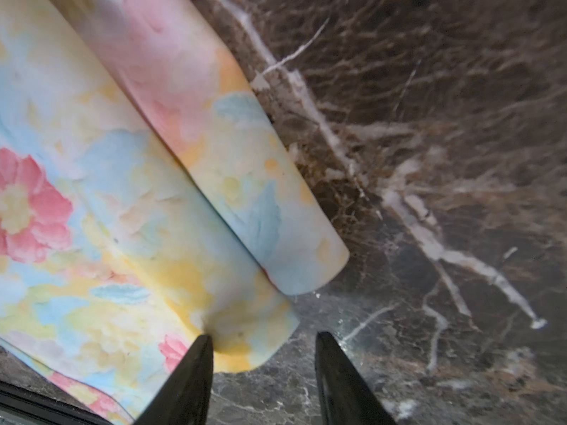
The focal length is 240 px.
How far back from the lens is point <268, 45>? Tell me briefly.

Point <268, 45> has a depth from the camera of 7.9 centimeters.

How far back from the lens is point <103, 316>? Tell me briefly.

Point <103, 316> has a depth from the camera of 10.2 centimeters.

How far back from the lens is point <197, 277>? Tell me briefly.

Point <197, 277> has a depth from the camera of 8.2 centimeters.

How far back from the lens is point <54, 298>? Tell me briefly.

Point <54, 298> has a depth from the camera of 9.9 centimeters.

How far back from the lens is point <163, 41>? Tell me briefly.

Point <163, 41> has a depth from the camera of 7.2 centimeters.

